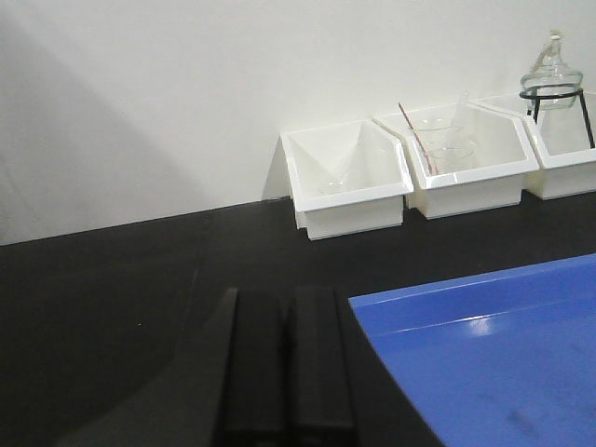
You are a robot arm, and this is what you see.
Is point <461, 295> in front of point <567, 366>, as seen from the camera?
no

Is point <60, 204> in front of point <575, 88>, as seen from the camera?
no

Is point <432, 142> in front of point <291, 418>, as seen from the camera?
no

